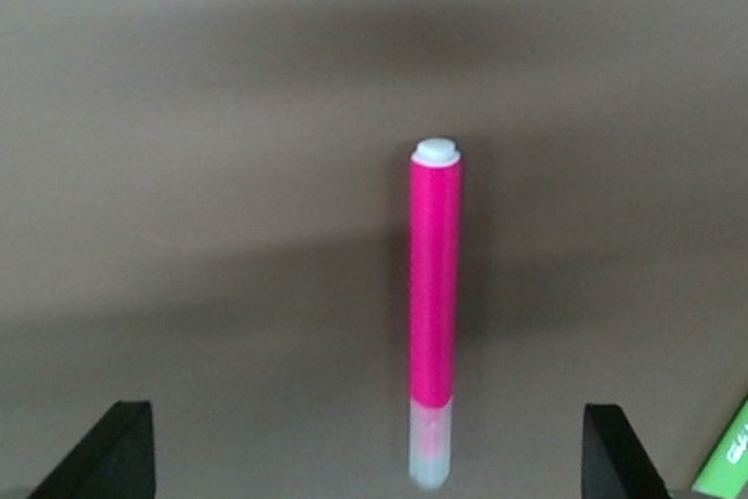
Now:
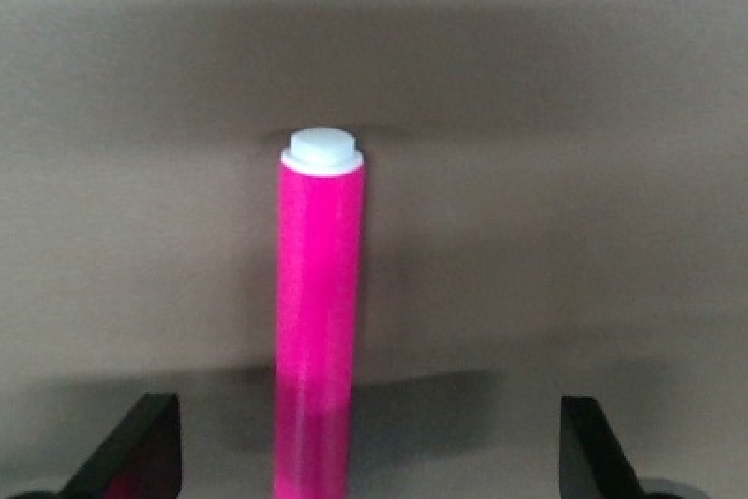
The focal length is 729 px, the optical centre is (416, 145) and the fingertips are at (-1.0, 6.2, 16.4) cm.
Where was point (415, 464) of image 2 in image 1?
[495, 340]
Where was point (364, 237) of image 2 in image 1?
[462, 205]
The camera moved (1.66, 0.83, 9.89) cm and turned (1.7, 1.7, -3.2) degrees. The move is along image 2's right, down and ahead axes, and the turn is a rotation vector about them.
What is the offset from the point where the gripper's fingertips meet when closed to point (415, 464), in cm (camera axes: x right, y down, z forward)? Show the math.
Same point in image 1: (495, 340)
Lens distortion: small
Corrected for the turn = (495, 340) rotated by (-1.7, -1.7, 3.2) degrees = (462, 366)
Parallax in y = 366 - 464 = -98 px
Pixels from centre = 366 - 145 = 221 px
Depth = (focal length · move down - pixels from centre · move ahead) / parallax = (729 · 0.83 - 221 · 9.89) / (-98) = (605.07 - 2185.69) / (-98) = -1580.62 / (-98) = 16.1 cm
Right of the camera = (x - centre x) · depth / focal length = (415 - 416) · 16.1 / 729 = 0.0 cm
Down from the camera = (y - centre y) · depth / focal length = (464 - 145) · 16.1 / 729 = 7.0 cm
Offset = (right, down, depth) - fingertips = (0.0, 7.0, 16.1) - (-1.0, 6.2, 16.4) = (1.0, 0.8, -0.3) cm
Between the fingers? yes
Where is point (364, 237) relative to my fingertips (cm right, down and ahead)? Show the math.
Same point in image 1: (462, 205)
Lens distortion: small
Corrected for the turn = (462, 205) rotated by (-1.7, -1.7, 3.2) degrees = (436, 229)
Parallax in x = 436 - 364 = 72 px
Pixels from centre = 436 - 416 = 20 px
Depth = (focal length · move right - pixels from centre · move ahead) / parallax = (729 · 1.66 - 20 · 9.89) / 72 = (1210.14 - 197.8) / 72 = 1012.34 / 72 = 14.1 cm
Right of the camera = (x - centre x) · depth / focal length = (364 - 416) · 14.1 / 729 = -1.0 cm
Down from the camera = (y - centre y) · depth / focal length = (237 - 145) · 14.1 / 729 = 1.8 cm
Offset = (right, down, depth) - fingertips = (-1.0, 1.8, 14.1) - (-1.0, 6.2, 16.4) = (0.0, -4.4, -2.3) cm
Between the fingers? no
